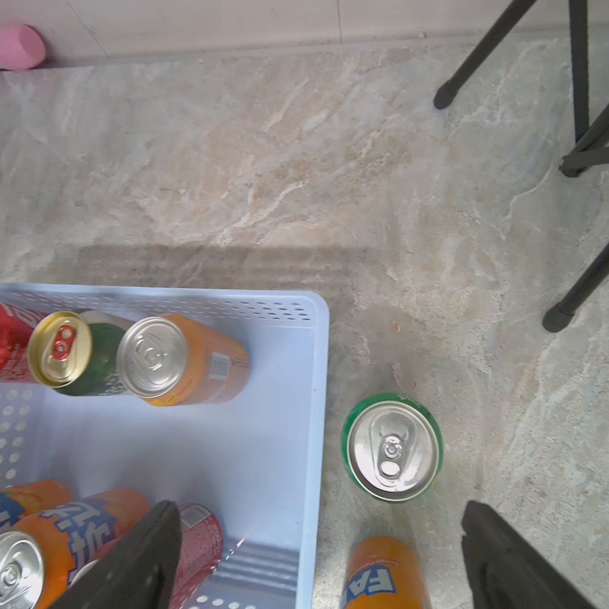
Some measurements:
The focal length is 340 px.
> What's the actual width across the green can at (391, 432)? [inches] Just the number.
2.4
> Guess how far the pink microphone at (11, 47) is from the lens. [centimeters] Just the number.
44.3
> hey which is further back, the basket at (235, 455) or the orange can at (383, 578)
basket
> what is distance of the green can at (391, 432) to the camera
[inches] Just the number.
8.3
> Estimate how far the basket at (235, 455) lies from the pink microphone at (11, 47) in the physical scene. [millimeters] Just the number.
563
